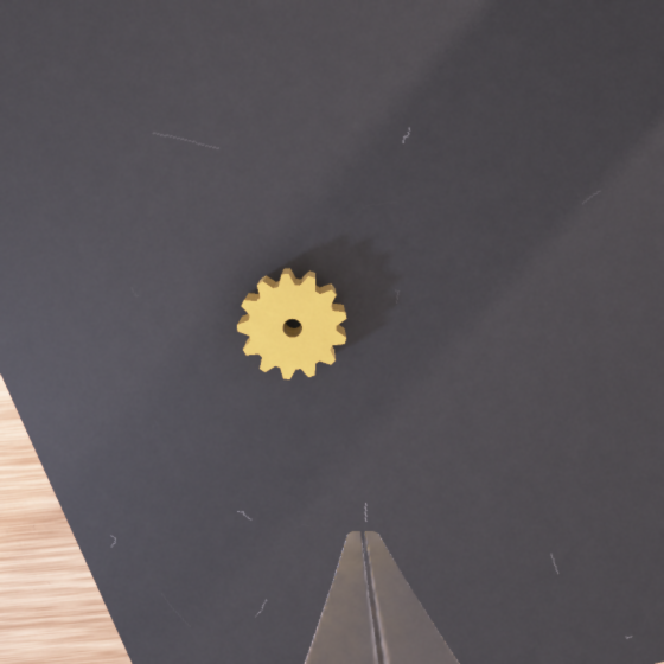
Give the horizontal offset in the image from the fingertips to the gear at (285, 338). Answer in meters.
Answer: 0.023m to the left.
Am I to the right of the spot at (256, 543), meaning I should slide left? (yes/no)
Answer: yes
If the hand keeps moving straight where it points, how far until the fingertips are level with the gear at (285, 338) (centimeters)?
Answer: Around 9.0cm to go.
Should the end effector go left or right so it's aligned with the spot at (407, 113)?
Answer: That's right.
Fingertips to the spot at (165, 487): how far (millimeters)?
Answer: Estimated at 140mm.
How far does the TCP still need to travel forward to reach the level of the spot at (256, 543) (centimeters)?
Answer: The spot at (256, 543): 10.5cm.
